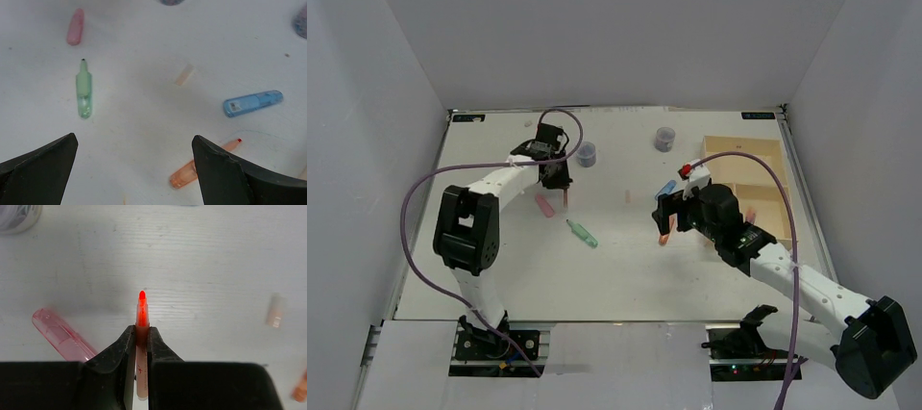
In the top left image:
(1) How far must I translate sideways so my jaws align with the beige stub at (184, 74)?
(A) right by 0.077 metres
(B) left by 0.077 metres
Solution: A
(2) What is the separation between the fingertips and the green marker at (84, 90)?
(A) 0.356 metres
(B) 0.233 metres
Solution: B
(3) By how much, and which way, is the blue marker at (252, 103) off to the side of the gripper?
(A) right by 0.166 metres
(B) left by 0.166 metres
Solution: A
